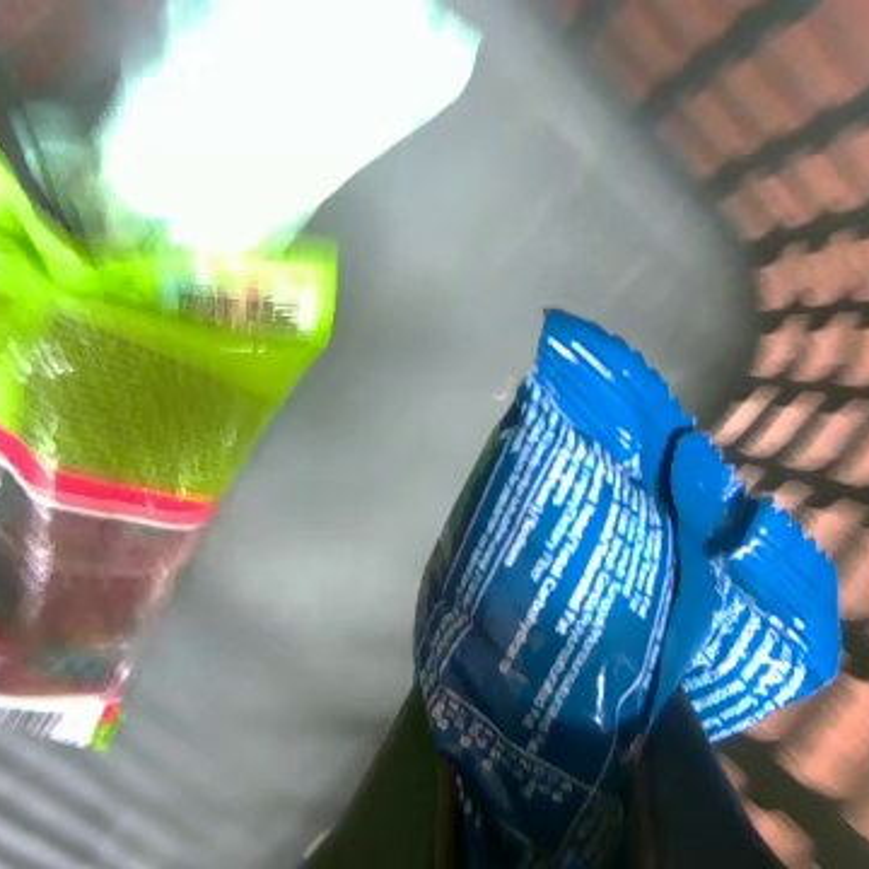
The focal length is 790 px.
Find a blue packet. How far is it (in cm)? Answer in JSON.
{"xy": [628, 587], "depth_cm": 6.3}
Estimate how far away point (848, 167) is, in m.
0.223
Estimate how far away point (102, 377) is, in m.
0.222
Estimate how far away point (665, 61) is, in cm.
24.2
